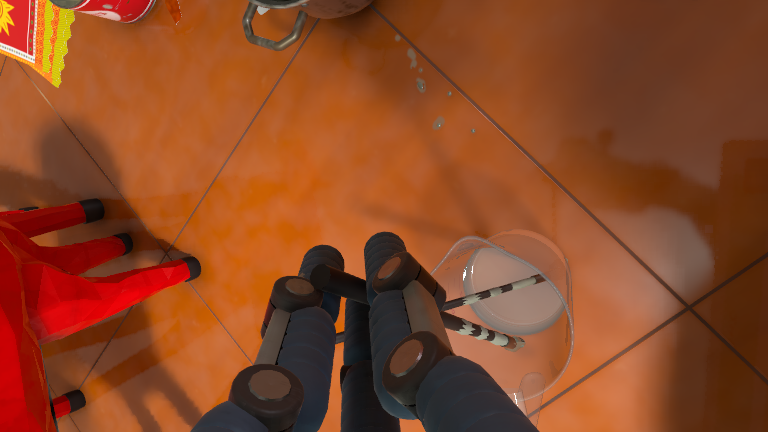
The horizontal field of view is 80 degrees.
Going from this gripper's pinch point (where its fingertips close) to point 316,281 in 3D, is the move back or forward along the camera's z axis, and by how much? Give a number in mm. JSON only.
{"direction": "back", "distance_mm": 31}

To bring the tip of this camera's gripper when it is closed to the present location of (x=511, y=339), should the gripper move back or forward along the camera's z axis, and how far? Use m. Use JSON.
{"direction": "forward", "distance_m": 0.138}

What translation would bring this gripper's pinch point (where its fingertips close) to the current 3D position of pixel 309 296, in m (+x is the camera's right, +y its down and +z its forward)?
(-0.012, -0.002, -0.035)

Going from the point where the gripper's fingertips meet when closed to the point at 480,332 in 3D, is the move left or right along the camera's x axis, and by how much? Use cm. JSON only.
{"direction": "right", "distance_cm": 6.2}

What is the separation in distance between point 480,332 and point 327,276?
0.144 meters

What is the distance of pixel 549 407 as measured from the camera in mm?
481

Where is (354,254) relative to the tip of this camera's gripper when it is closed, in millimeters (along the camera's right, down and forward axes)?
(-27, 22, 390)

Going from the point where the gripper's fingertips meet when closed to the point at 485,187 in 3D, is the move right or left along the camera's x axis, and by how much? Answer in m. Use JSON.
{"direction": "right", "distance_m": 0.115}

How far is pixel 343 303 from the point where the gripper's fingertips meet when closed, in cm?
41.8

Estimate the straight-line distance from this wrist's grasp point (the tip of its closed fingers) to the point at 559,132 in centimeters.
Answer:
34.1

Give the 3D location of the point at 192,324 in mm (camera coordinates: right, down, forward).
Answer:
(-293, 166, 697)

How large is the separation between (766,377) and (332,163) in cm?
46.9

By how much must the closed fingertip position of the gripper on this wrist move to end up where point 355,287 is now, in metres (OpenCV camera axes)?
(0.000, -0.003, -0.021)

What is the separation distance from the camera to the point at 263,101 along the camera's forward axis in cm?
57.8

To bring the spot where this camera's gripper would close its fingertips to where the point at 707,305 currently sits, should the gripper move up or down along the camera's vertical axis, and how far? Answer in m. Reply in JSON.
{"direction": "down", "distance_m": 0.054}

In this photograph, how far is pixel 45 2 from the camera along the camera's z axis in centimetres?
72.9

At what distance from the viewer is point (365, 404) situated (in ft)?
0.390

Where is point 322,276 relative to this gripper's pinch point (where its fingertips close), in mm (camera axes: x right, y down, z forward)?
(-9, -8, -31)

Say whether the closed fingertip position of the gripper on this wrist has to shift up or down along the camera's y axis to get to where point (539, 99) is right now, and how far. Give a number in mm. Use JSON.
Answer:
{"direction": "up", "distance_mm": 138}
